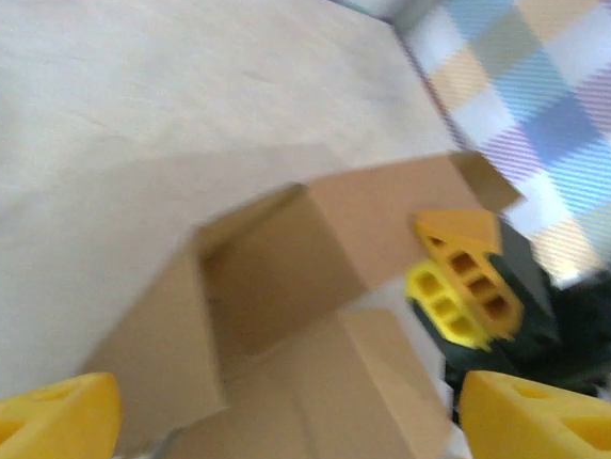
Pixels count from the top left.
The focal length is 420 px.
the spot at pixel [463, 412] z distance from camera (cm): 9.5
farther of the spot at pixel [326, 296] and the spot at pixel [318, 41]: spot at pixel [318, 41]
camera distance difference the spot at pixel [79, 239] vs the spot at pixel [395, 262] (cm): 7.6
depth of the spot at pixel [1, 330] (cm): 20.2
